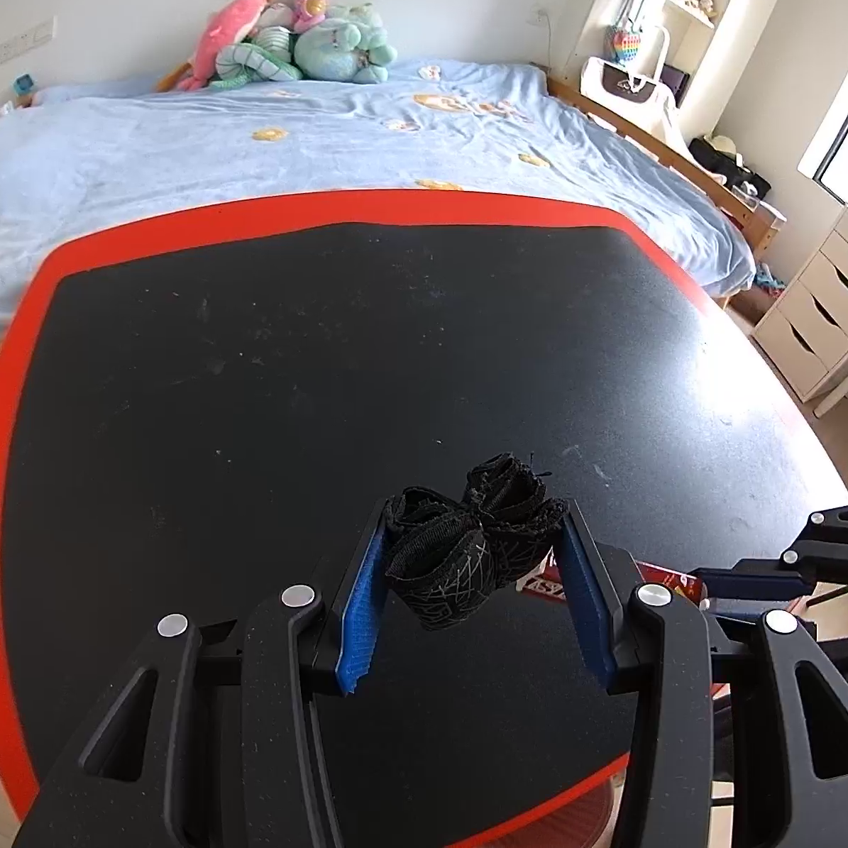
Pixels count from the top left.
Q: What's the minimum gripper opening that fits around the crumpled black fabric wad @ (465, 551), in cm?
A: 3.2 cm
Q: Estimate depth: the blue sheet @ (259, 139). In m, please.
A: 0.601 m
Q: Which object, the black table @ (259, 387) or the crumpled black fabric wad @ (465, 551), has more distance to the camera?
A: the black table
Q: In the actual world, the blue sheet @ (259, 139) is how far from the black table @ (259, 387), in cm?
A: 63.8 cm
